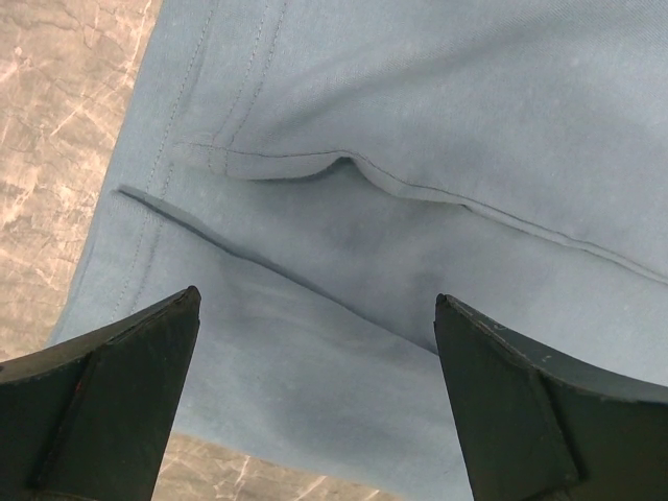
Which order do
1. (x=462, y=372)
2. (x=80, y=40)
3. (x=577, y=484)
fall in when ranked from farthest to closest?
(x=80, y=40), (x=462, y=372), (x=577, y=484)

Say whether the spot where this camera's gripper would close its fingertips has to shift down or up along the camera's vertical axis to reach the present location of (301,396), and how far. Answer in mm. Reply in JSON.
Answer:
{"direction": "down", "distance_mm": 54}

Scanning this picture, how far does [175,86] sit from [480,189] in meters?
0.13

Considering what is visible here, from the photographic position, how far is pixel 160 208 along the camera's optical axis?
0.17m

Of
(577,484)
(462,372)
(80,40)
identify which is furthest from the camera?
(80,40)

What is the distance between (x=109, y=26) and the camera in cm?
14.9

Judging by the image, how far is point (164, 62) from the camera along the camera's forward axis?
154 mm

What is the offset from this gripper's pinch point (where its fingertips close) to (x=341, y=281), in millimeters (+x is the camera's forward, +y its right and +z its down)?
(38, 10, -5)

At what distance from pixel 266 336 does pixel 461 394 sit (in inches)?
3.98

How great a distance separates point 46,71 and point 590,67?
0.707 feet

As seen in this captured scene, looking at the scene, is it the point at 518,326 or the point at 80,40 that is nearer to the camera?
the point at 80,40

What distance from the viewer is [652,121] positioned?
17.7cm

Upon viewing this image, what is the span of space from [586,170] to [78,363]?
0.20 m

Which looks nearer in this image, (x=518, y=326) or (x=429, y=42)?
(x=429, y=42)

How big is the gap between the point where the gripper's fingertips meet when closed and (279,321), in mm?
48

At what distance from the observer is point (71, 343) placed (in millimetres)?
94

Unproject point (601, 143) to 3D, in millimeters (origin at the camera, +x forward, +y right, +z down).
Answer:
(178, 118, -48)

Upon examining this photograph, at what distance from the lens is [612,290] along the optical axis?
0.659ft

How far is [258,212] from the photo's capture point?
17.5cm

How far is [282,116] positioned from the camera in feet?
0.54

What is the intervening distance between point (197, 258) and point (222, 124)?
0.190ft

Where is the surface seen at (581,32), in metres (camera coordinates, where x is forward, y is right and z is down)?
(0.163, 0.101, -0.089)

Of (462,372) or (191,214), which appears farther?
(191,214)

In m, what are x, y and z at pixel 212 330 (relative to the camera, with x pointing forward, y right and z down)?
(0.190, -0.056, 0.036)

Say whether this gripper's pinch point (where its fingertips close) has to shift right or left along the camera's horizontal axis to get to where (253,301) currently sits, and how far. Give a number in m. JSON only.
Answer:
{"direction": "left", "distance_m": 0.030}

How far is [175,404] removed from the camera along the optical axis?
0.13 m

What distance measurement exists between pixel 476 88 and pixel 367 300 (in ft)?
0.34
